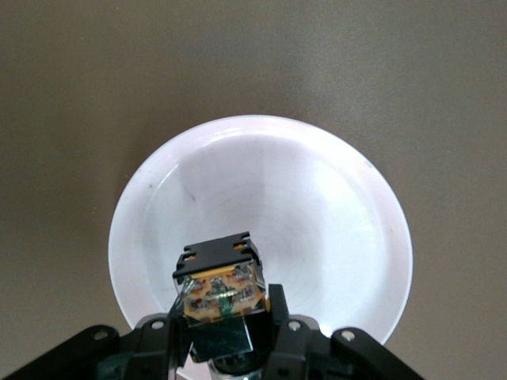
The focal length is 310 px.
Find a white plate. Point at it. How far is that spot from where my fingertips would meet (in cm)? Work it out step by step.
Where the fingertips would meet: pixel (235, 302), depth ≈ 16.4 cm
White plate: pixel (277, 178), depth ≈ 18.9 cm
Ahead = object depth - fingertip depth = 18.9 - 16.4 = 2.5 cm
Right of the fingertips ≈ 2.4 cm
Down from the fingertips ≈ -6.8 cm
Straight-line distance = √(ahead² + right² + down²) = √(2.5² + 2.4² + (-6.8)²) = 7.6 cm
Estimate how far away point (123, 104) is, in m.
0.191
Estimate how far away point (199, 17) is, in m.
0.177
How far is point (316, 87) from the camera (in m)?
0.181
